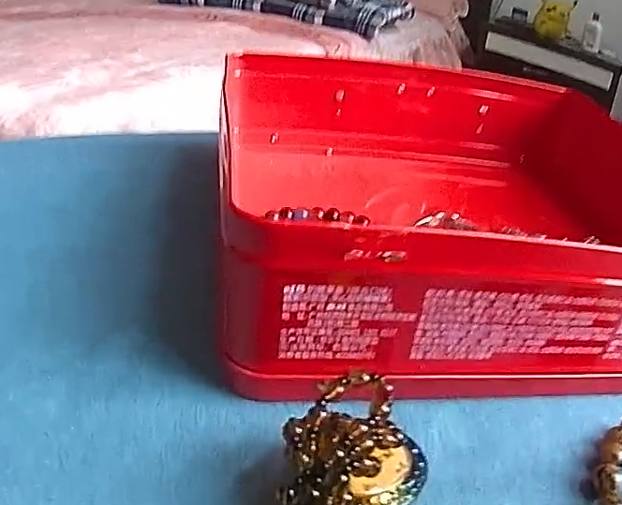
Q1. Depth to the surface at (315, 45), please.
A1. 110.4 cm

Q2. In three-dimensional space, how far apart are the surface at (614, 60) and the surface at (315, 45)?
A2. 128.5 cm

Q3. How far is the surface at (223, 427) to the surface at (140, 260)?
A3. 10.8 cm

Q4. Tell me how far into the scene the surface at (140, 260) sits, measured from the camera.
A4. 25.8 cm

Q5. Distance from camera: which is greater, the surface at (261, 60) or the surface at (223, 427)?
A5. the surface at (261, 60)

